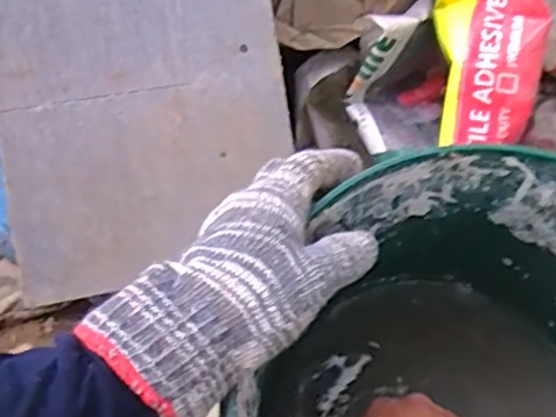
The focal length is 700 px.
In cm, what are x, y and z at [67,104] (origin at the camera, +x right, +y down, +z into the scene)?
(-20.7, -10.2, 67.7)

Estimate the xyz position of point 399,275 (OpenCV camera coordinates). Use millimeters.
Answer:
(102, 55, 612)

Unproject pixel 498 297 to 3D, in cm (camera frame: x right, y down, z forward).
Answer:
(18.5, 7.3, 61.6)

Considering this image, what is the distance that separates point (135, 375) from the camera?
34.3 cm

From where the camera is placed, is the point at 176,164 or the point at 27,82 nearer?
the point at 27,82

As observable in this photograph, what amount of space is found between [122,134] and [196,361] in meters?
0.40

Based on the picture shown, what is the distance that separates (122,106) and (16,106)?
0.10 m

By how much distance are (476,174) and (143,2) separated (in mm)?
398

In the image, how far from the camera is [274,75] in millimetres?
732

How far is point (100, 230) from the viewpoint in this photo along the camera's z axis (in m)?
0.72

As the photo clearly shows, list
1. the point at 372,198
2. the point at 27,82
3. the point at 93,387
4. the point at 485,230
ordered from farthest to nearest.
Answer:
the point at 27,82 → the point at 485,230 → the point at 372,198 → the point at 93,387

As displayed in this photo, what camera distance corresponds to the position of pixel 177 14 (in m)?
0.70

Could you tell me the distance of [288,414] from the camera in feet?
1.89

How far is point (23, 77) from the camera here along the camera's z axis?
65.5 cm

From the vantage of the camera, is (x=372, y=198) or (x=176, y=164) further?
(x=176, y=164)

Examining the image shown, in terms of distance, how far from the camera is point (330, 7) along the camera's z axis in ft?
2.62

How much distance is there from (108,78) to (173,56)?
69 mm

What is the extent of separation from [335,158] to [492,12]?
1.368 feet

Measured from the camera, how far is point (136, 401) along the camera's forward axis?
0.34 m

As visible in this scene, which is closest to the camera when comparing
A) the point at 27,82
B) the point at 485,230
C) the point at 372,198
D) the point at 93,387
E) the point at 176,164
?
the point at 93,387

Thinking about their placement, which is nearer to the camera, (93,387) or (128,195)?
(93,387)

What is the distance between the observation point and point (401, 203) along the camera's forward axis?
0.48 meters

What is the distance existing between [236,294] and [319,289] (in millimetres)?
44
